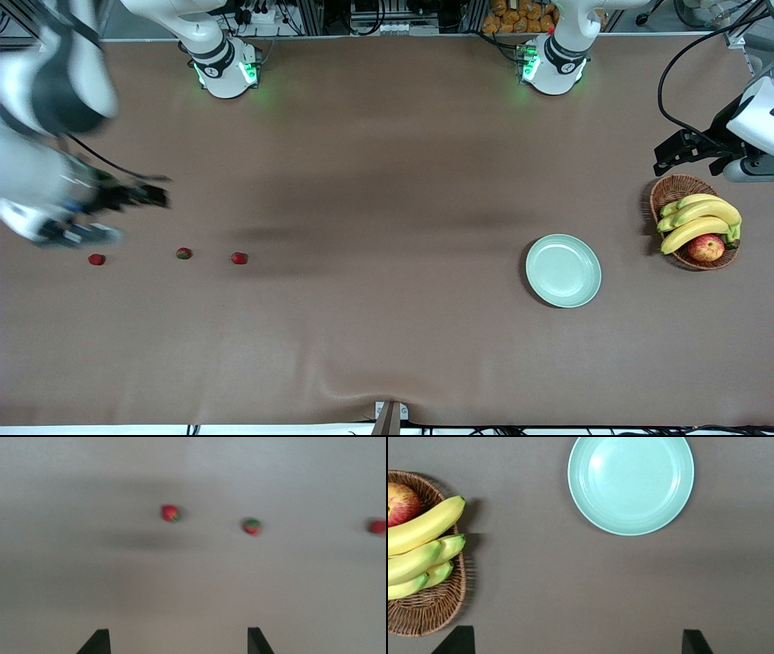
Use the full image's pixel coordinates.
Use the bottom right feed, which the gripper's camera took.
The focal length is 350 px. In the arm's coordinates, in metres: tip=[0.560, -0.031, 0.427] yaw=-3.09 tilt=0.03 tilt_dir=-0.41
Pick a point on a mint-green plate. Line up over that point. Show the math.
Mint-green plate: at (632, 471)
Spot straight below the gripper: (602, 534)
Offset right in the picture ≈ 0.050 m
Offset up in the picture ≈ 0.101 m
Picture right, in the arm's axes = (cos(yaw), sin(yaw)) = (cos(-3.09), sin(-3.09)) = (-0.999, -0.052)
Picture up, in the arm's axes = (-sin(yaw), cos(yaw)) = (0.052, -0.999)
Move = offset right × picture right + offset up × picture up = 0.050 × (-0.999, -0.052) + 0.101 × (0.052, -0.999) = (-0.045, -0.103) m
New position = tip + move = (0.560, -0.031) + (-0.045, -0.103) = (0.515, -0.134) m
Distance to move = √((-0.045)² + (-0.103)²) = 0.112 m
Lined up already (within 0.02 m)? 0.112 ≥ 0.02, so no
